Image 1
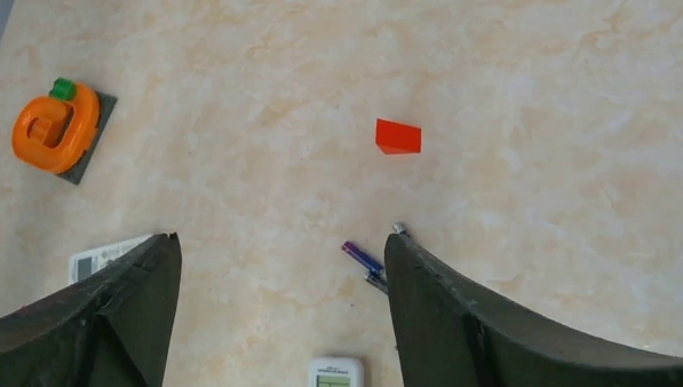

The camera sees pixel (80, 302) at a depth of 0.09 metres.
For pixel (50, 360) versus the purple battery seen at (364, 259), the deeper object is the purple battery seen at (364, 259).
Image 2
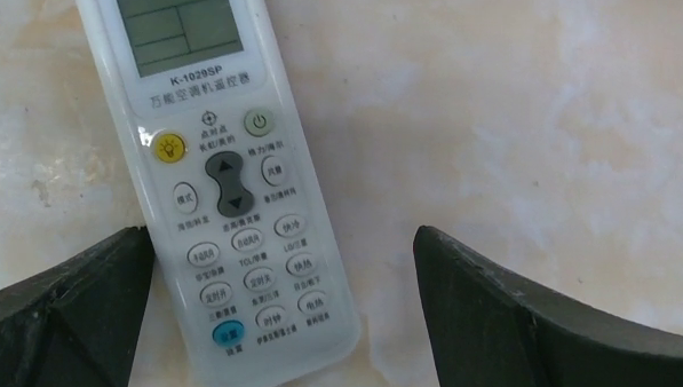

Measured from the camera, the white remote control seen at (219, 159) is 0.13 metres away.
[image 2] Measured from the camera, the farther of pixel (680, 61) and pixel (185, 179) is pixel (680, 61).
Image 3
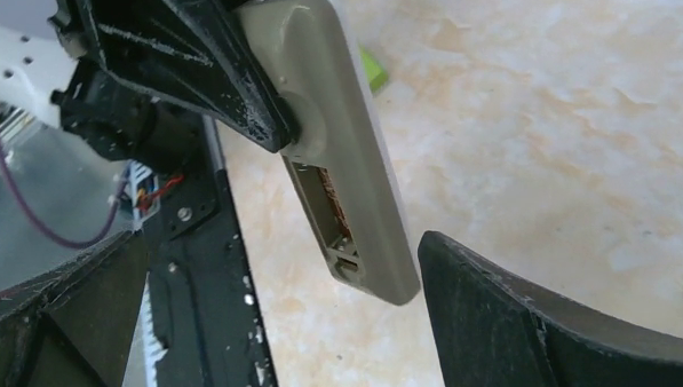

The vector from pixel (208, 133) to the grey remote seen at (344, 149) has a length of 0.39 metres.
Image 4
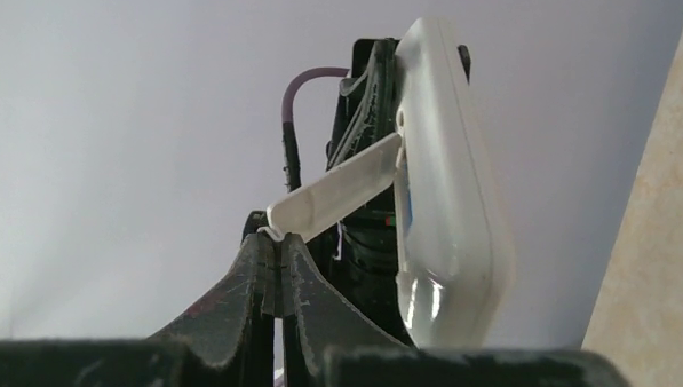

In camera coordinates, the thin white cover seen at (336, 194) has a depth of 0.17 metres.
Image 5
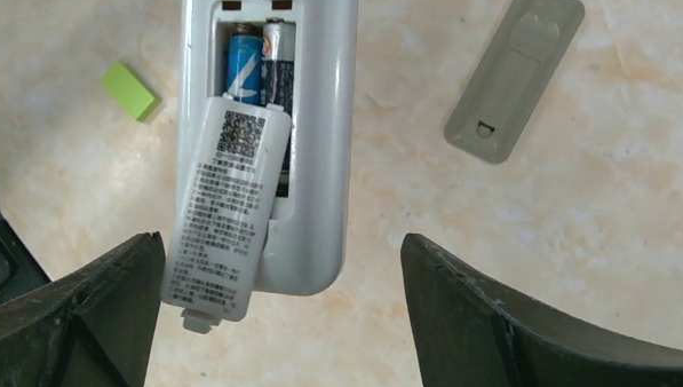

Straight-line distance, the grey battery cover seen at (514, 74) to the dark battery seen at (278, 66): 0.28 metres.
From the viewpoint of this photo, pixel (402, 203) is 0.39 metres away.
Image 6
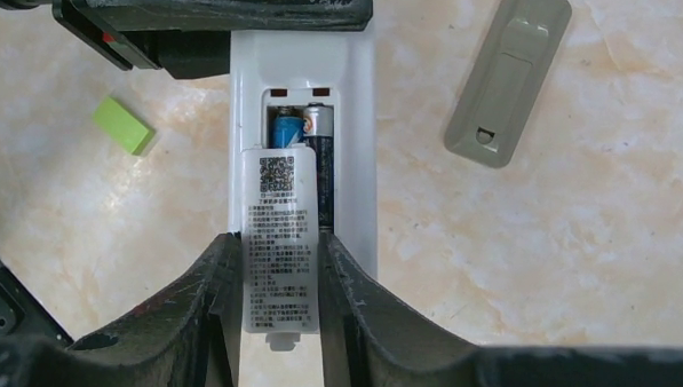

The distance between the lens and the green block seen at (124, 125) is 0.39 metres.
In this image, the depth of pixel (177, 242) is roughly 0.40 metres.
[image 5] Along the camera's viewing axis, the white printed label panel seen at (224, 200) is 0.13 metres out.
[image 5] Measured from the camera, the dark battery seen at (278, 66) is 0.13 metres away.
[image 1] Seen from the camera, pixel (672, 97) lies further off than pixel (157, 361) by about 0.30 metres.
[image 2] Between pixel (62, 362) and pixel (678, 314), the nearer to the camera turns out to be pixel (62, 362).
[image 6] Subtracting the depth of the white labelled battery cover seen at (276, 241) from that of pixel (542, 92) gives 0.23 metres.
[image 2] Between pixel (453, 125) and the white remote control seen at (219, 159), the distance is 0.09 metres.
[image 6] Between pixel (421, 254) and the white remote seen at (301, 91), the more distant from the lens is pixel (421, 254).
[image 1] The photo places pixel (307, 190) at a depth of 0.51 metres.
